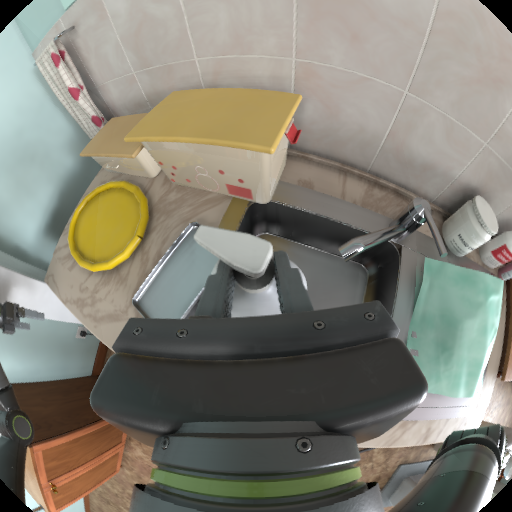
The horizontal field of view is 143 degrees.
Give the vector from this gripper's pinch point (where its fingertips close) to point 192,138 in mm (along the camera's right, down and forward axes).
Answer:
(-90, -176, 89)

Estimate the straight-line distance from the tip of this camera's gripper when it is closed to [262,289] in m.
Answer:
0.025

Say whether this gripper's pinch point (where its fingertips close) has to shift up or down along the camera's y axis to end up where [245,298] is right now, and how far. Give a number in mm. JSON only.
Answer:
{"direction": "down", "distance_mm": 30}

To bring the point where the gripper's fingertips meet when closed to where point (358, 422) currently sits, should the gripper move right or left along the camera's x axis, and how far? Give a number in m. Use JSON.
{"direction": "right", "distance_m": 0.028}

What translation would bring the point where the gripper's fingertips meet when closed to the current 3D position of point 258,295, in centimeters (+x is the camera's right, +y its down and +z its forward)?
(0.3, 2.6, 0.4)

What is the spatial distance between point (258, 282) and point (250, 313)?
1.93 inches

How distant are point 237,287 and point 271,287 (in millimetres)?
29

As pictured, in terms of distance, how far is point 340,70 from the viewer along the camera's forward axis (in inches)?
8.83

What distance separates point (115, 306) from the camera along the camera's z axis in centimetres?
36.1

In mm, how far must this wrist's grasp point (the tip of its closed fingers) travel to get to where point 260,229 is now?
388

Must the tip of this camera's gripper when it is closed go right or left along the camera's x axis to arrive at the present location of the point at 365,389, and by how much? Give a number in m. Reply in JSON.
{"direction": "right", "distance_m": 0.031}

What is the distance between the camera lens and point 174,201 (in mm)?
434

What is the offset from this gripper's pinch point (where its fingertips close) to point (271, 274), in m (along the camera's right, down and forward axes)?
(0.012, 0.007, -0.019)

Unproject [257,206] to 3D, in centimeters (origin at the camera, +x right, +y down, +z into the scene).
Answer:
(0.3, -10.8, 43.6)

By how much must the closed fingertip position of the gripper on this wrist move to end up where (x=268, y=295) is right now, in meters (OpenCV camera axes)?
(0.012, 0.027, 0.006)

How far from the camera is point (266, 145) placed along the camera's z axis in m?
0.232

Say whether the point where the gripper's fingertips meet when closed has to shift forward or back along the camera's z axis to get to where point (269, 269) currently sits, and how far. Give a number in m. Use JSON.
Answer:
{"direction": "back", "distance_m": 0.018}

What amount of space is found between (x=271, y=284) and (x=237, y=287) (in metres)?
0.033

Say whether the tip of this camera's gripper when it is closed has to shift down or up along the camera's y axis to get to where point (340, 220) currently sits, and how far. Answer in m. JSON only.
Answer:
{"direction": "up", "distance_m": 0.079}

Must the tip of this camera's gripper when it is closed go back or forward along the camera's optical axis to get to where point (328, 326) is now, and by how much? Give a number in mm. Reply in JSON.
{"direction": "back", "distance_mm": 97}
